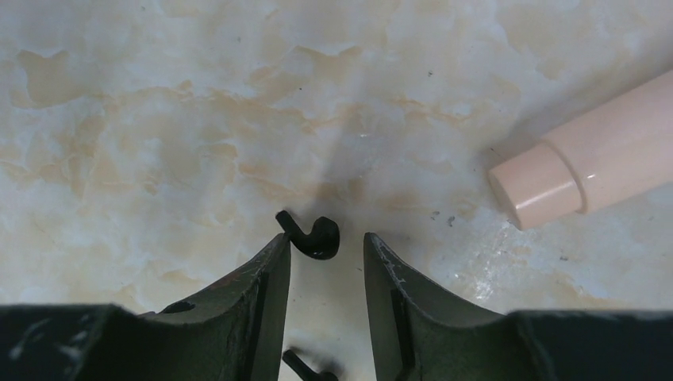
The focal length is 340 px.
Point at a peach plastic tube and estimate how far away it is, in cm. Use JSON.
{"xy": [599, 160], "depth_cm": 10.6}
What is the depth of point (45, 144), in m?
0.181
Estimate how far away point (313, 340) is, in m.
0.162
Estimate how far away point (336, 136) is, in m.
0.150
